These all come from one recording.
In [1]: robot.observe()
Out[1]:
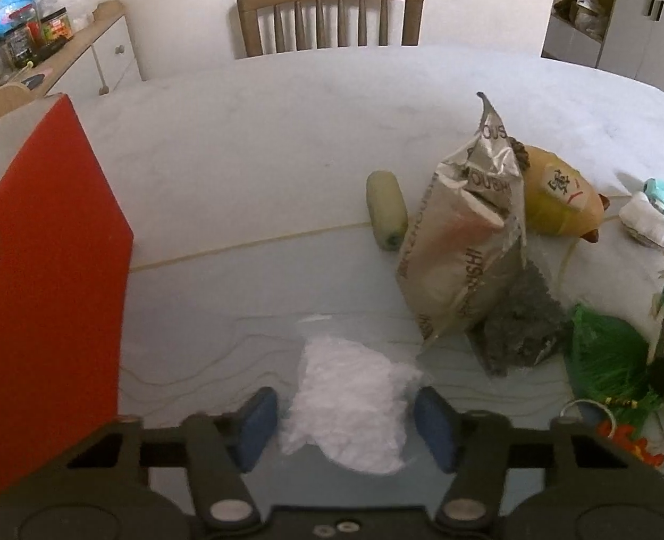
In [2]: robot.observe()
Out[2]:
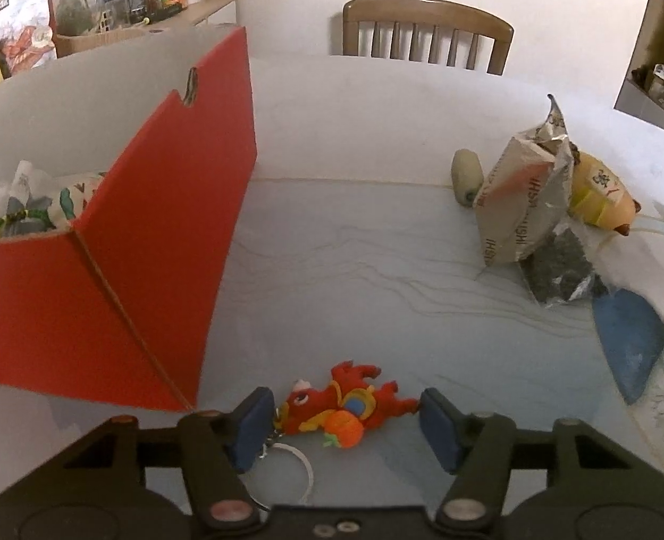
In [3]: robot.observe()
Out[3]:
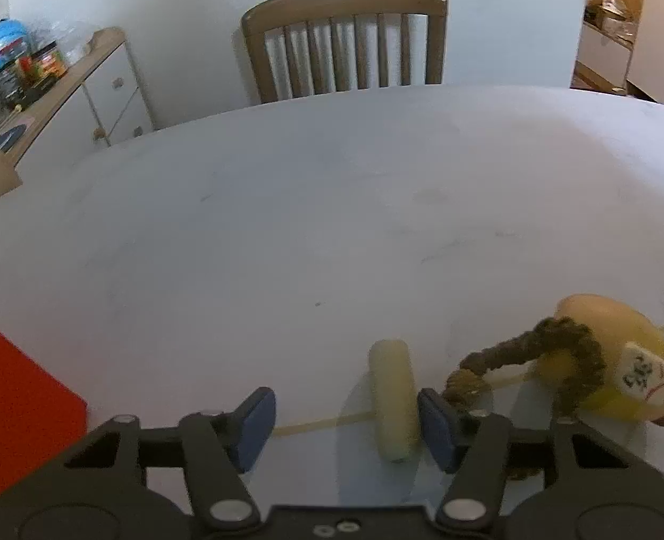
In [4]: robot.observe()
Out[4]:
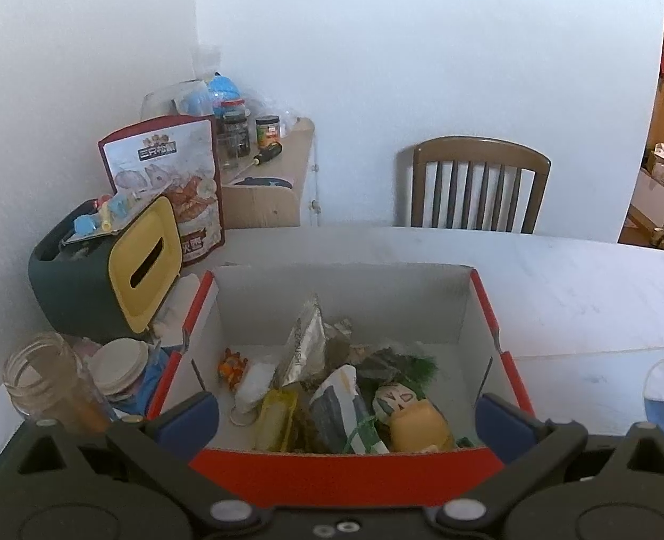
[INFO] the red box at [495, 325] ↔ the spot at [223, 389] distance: 28 cm.
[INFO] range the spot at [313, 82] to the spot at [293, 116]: 16 cm.
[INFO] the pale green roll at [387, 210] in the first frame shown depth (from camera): 21 cm.
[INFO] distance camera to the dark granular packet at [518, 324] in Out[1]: 17 cm.
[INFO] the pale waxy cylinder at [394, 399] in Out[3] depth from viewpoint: 15 cm.
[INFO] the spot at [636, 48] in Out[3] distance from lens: 154 cm.
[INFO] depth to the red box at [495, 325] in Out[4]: 32 cm.
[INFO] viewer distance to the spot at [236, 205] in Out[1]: 25 cm.
